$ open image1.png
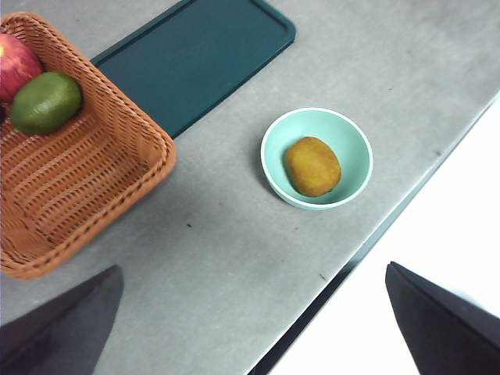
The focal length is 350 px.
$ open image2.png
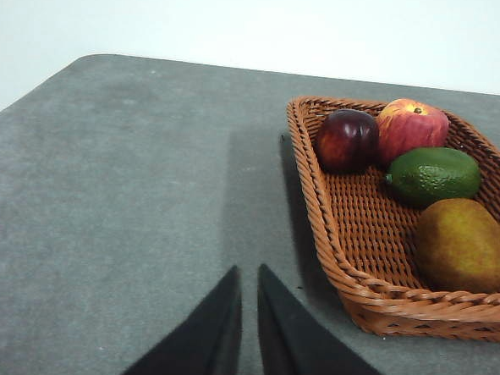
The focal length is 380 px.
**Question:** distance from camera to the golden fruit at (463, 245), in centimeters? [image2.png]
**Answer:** ~25.4 centimeters

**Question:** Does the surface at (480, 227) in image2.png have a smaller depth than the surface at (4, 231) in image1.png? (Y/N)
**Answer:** Y

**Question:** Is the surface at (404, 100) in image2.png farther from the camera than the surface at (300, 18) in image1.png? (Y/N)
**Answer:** N

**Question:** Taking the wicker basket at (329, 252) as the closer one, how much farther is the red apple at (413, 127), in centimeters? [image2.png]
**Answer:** ~14.9 centimeters

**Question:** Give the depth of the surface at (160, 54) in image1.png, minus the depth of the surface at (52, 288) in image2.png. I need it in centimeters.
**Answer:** 23.5 centimeters

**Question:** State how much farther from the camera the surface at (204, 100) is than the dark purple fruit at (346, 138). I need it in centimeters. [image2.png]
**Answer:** ~19.1 centimeters

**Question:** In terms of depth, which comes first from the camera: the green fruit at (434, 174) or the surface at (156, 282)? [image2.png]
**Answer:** the surface at (156, 282)

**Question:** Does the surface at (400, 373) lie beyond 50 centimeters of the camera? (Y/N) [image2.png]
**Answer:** N

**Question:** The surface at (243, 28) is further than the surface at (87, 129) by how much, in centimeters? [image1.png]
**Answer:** ~8.1 centimeters

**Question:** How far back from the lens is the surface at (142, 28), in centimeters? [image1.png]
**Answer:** ~50.1 centimeters

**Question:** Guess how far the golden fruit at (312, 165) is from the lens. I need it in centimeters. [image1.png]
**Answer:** ~38.8 centimeters

